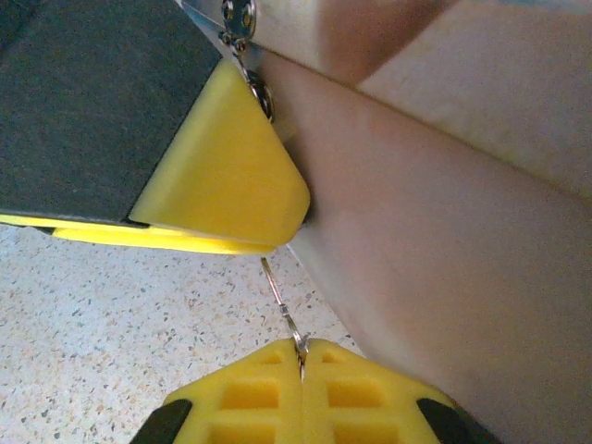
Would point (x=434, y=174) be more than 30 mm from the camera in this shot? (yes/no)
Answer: Yes
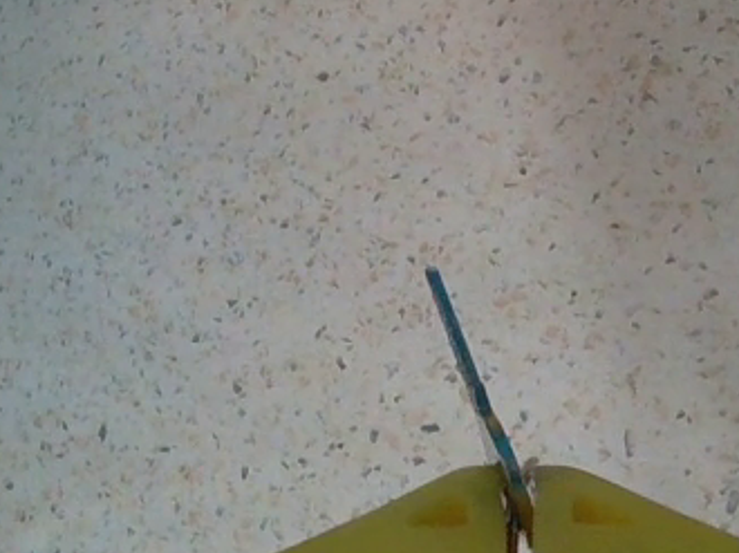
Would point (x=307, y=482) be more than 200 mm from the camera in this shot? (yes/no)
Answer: Yes
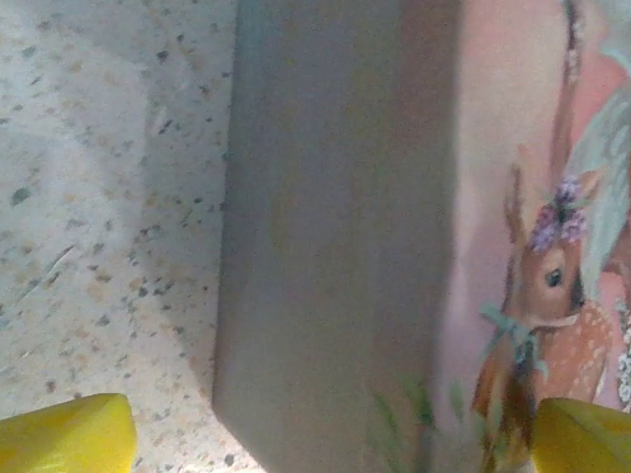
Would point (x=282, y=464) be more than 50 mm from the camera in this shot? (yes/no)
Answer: Yes
